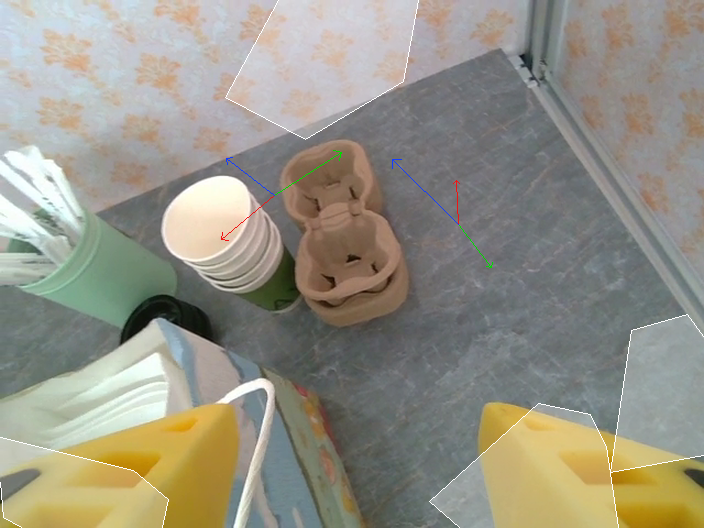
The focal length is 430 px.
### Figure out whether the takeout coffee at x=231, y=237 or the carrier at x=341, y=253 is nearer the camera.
The takeout coffee

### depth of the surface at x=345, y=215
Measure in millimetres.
454 mm

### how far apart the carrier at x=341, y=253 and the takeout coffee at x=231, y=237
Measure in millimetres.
121 mm

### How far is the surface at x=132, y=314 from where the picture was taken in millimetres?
506 mm

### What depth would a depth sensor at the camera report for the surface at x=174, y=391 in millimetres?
209 mm

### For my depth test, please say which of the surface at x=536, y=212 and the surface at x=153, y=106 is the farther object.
The surface at x=153, y=106

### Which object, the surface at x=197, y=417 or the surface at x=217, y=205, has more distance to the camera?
The surface at x=217, y=205

